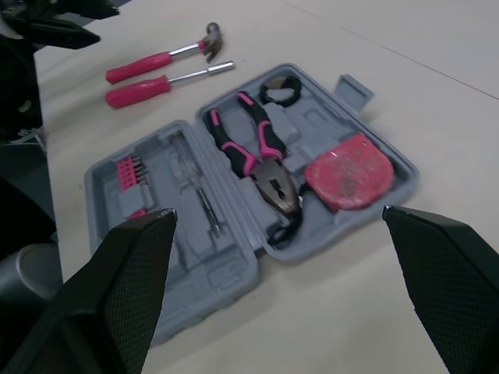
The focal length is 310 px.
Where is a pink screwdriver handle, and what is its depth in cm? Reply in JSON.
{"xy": [158, 60], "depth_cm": 43.2}
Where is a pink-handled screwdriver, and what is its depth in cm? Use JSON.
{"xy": [136, 93], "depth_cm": 39.2}
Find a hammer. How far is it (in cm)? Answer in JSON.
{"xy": [208, 46], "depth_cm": 41.5}
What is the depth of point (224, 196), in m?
0.25
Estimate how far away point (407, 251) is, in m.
0.09
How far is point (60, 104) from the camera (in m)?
0.46
